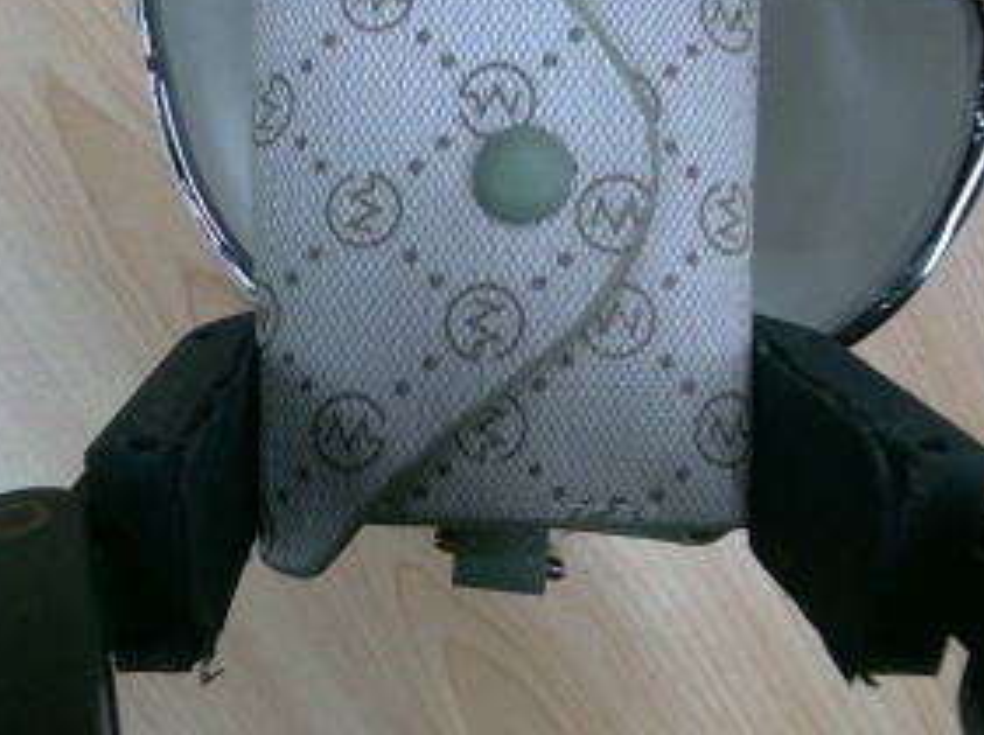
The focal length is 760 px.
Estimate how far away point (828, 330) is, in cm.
11.0
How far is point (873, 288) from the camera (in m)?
0.108
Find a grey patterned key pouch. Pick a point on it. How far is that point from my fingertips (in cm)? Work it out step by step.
Where the fingertips would meet: pixel (493, 358), depth ≈ 11.2 cm
Grey patterned key pouch: pixel (509, 36), depth ≈ 7.3 cm
Forward = object depth - fingertip depth = 7.3 - 11.2 = -3.9 cm
Right of the fingertips ≈ -0.2 cm
Down from the fingertips ≈ -3.3 cm
Total distance = √(forward² + right² + down²) = √((-3.9)² + (-0.2)² + (-3.3)²) = 5.1 cm
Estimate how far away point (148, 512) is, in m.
0.066
